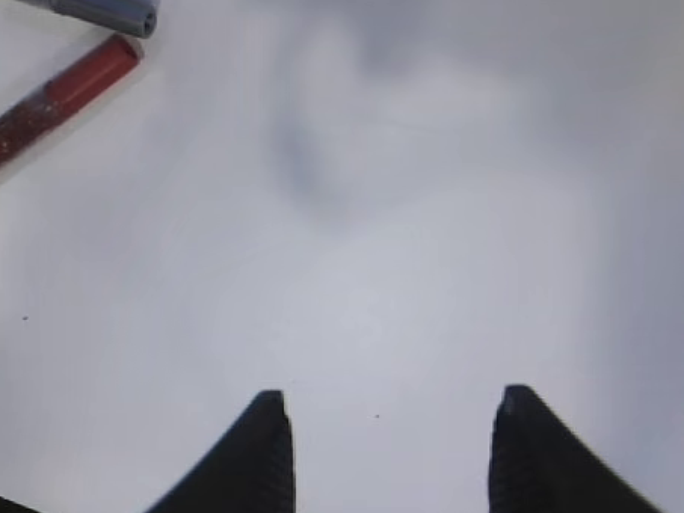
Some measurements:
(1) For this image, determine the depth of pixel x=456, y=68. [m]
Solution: Roughly 0.264 meters from the viewpoint.
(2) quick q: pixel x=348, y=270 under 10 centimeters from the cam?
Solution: no
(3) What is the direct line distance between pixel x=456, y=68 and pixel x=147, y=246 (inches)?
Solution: They're about 5.4 inches apart.
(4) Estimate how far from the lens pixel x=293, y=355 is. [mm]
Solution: I'd estimate 299 millimeters.
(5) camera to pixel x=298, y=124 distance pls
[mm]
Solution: Close to 276 millimeters.
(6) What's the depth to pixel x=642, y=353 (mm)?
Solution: Around 282 millimeters.
